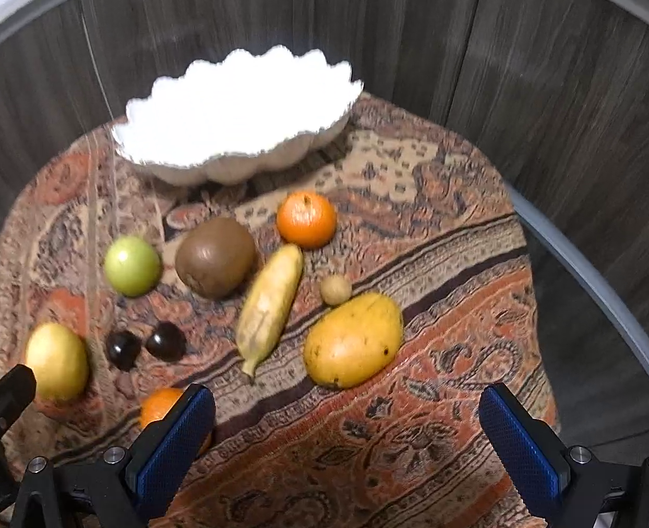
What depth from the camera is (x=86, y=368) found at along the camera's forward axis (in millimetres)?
185

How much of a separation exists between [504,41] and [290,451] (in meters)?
0.469

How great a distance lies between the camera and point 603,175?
25.5 centimetres

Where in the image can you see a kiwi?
(215, 256)

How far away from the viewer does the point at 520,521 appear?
0.108 metres

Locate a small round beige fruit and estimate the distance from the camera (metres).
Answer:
(335,290), 0.223 metres

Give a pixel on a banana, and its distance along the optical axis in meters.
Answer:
(269, 309), 0.207 meters

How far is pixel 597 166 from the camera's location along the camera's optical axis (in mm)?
258

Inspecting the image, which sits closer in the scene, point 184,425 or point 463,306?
point 184,425

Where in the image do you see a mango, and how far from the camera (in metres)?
(353, 340), 0.184 metres

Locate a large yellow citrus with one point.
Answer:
(57, 362)

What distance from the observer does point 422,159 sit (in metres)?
0.337

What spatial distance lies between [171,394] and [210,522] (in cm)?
8.6

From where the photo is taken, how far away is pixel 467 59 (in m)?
0.339

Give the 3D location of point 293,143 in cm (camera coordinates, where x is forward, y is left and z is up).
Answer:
(25.9, 2.7, 10.2)

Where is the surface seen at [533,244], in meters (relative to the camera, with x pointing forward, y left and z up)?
(0.393, -0.299, 0.034)

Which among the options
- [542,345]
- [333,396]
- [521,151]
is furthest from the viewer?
[542,345]

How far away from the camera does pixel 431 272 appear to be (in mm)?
250

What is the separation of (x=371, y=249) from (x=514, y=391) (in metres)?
0.157

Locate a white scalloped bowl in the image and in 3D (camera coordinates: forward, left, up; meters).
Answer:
[238, 115], at (0.388, 0.117, 0.199)

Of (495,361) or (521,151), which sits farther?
(521,151)

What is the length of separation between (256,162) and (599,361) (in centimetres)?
53.2

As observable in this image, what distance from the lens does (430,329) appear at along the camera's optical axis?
0.218m
